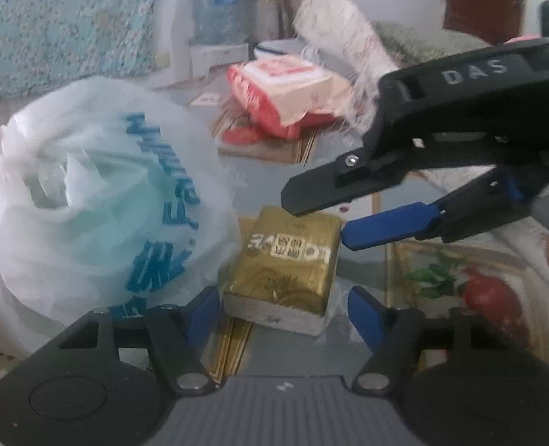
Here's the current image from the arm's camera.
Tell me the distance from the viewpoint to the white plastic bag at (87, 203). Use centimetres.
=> That's 12.1 centimetres.
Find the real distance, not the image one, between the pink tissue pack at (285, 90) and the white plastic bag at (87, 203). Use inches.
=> roughly 10.0 inches
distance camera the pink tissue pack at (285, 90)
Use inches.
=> I'd estimate 12.3 inches.
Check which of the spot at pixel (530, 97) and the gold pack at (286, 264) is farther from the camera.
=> The farther one is the gold pack at (286, 264).
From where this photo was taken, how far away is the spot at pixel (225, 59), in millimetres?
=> Close to 1458 millimetres.
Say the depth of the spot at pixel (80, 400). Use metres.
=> It's roughly 0.047 metres from the lens.
